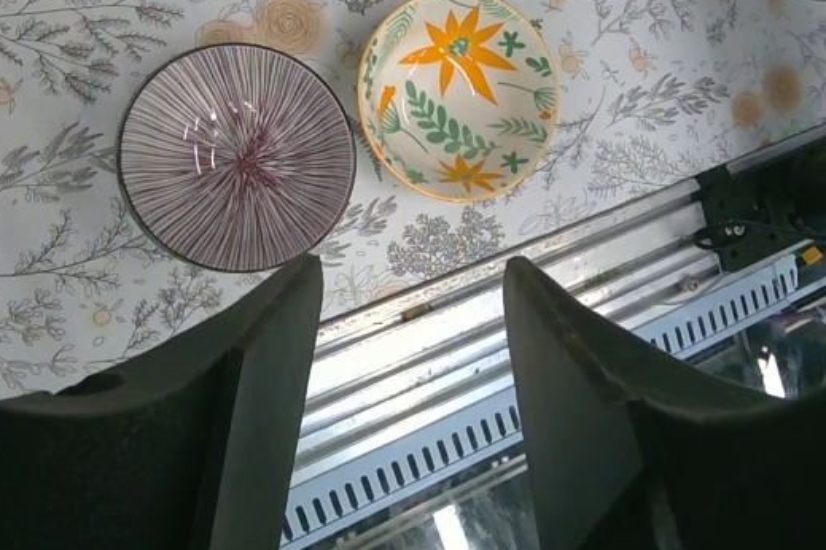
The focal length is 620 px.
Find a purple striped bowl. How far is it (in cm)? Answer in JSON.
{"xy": [236, 145], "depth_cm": 34.6}
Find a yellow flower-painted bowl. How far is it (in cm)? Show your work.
Location: (459, 85)
Endpoints: (358, 95), (559, 95)
Span in the image = 559 − 358 = 201 px
Actual span ≈ 12.2 cm
Distance from the camera = focal length × actual span / span in the image = 620 × 12.2 / 201 = 37.6 cm
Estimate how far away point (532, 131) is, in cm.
37.7
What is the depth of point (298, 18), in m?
0.378
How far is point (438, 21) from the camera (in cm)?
37.0
